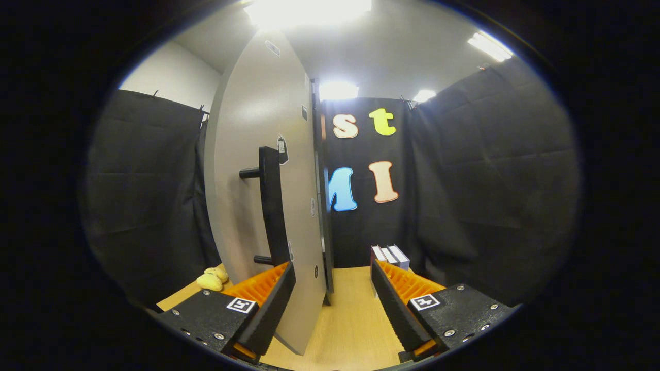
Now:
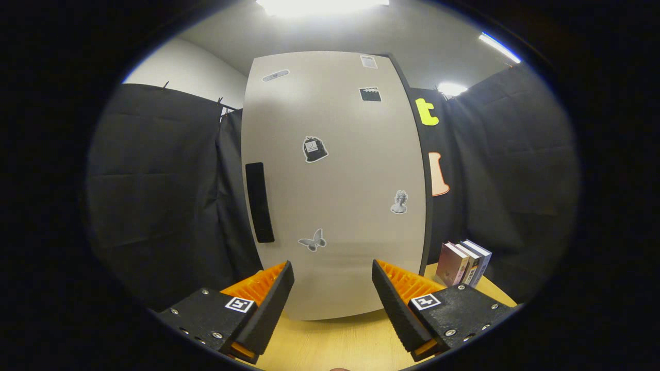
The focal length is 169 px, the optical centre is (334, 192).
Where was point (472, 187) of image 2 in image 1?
[423, 195]
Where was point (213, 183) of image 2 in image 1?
[191, 183]
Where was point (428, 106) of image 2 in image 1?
[388, 116]
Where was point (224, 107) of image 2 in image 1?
[204, 113]
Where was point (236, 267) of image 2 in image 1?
[207, 257]
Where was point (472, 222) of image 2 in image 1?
[422, 229]
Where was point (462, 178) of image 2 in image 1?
[415, 186]
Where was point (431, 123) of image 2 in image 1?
[387, 133]
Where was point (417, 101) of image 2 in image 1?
[377, 111]
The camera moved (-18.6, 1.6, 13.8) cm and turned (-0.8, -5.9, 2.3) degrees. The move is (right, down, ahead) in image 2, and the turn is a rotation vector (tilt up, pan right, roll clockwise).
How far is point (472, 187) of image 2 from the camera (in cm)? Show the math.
In image 1: (423, 195)
Lens distortion: too large to triangulate
Depth by eye ≈ 82.6 cm
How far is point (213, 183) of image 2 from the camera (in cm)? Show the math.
In image 1: (191, 183)
Lens distortion: too large to triangulate
Depth by eye ≈ 86.2 cm
